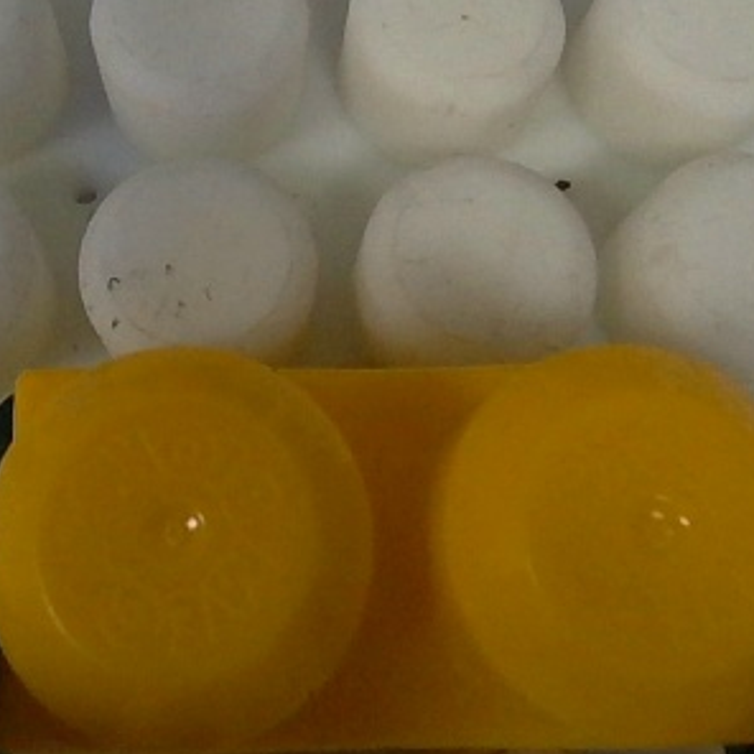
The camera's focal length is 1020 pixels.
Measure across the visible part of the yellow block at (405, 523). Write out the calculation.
Actual size ≈ 2.7 cm
Edge pixels: (405, 371), (407, 748)
Size in pixels = sqrt((407 - 405)^2 + (748 - 371)^2) = 377 px
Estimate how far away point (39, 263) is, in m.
0.11
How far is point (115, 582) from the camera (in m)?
0.06
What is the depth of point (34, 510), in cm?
6.3
